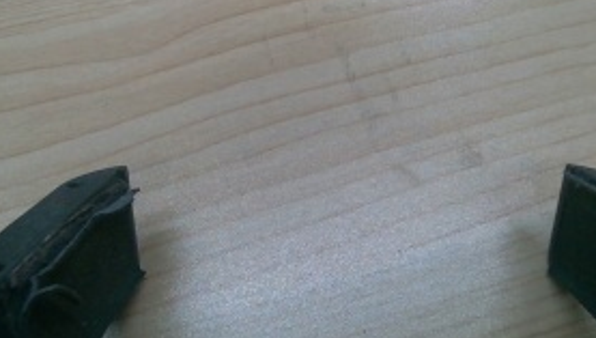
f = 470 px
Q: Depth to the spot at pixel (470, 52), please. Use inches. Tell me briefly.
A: Around 5.0 inches.
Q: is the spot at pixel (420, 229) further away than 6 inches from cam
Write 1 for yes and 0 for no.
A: 0
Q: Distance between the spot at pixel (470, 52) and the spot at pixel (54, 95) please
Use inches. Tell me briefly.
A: Approximately 4.4 inches.
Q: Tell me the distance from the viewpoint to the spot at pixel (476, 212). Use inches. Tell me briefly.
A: Looks like 4.2 inches.
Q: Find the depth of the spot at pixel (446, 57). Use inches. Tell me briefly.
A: Around 5.0 inches.
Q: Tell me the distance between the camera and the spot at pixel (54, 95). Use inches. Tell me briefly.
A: About 4.8 inches from the camera.
